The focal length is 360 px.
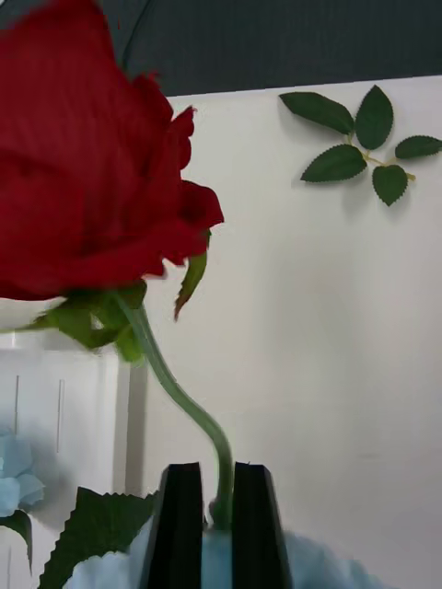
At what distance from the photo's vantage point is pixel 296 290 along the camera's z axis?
337 millimetres

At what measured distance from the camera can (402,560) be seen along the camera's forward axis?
1.051 feet

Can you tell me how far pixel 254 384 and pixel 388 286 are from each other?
5.96 inches

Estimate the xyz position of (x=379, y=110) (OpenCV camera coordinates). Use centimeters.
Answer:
(14.5, -16.7, 32.3)

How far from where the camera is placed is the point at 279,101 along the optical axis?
0.340 meters

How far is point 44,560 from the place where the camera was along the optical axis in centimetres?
35.3

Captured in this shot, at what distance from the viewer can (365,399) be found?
12.87 inches

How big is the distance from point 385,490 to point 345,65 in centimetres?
113.9

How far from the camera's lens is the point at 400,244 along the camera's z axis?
32.5 centimetres

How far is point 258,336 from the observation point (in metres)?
0.341

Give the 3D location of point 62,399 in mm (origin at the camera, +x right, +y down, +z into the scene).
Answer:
(-155, 104, 355)

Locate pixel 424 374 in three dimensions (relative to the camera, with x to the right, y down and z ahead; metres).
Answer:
(0.184, 0.071, 0.320)

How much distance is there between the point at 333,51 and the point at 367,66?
0.109 m

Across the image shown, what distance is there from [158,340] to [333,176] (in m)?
0.223

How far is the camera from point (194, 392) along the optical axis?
348 millimetres

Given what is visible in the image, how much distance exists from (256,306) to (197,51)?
1090 mm

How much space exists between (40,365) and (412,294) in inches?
14.20

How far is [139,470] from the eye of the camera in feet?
1.164
